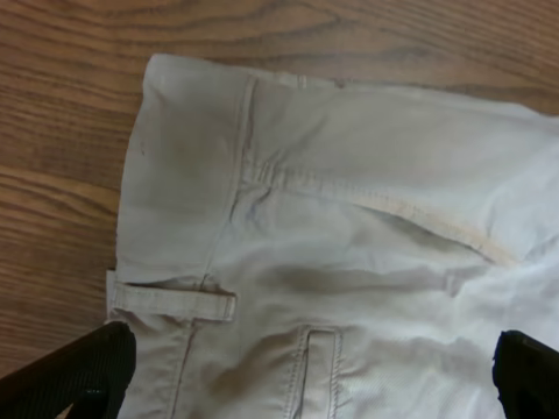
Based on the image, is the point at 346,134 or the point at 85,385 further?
the point at 346,134

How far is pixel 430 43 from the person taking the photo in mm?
209

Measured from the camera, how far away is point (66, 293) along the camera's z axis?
22.1cm

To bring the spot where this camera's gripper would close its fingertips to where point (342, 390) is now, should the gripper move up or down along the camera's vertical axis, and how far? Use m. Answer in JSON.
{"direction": "down", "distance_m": 0.062}

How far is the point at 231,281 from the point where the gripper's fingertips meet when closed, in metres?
0.12

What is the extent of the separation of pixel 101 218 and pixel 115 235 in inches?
0.47

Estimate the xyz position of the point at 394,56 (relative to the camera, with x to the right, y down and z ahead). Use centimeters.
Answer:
(6.5, -8.7, 20.9)

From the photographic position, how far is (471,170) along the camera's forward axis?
192mm

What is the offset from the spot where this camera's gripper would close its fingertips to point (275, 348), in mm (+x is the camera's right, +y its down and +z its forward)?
(-10, 40, 108)

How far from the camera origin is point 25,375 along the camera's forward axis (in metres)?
0.07

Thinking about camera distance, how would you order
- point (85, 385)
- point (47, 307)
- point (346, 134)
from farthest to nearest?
1. point (47, 307)
2. point (346, 134)
3. point (85, 385)

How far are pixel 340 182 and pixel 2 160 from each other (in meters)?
0.18

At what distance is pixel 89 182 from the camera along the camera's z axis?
0.21 metres

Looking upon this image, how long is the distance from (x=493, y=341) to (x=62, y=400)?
0.23m

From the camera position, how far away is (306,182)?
199 mm

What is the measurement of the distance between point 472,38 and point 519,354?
19.4 cm

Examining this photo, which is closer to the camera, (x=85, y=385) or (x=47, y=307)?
(x=85, y=385)

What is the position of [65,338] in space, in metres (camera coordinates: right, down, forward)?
(-0.120, 0.073, 0.225)

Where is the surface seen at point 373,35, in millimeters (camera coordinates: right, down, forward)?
(53, -98, 207)

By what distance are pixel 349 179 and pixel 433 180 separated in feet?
0.15

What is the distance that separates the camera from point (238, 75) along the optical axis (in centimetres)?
20.0

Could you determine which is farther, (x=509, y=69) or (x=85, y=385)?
(x=509, y=69)

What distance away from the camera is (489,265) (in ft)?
0.70

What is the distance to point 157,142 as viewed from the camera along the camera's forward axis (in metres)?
0.20

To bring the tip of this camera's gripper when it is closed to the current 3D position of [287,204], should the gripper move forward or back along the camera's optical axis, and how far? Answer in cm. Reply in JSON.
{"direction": "forward", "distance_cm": 10.7}

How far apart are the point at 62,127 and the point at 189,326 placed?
0.406 feet

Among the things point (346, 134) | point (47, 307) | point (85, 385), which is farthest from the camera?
point (47, 307)
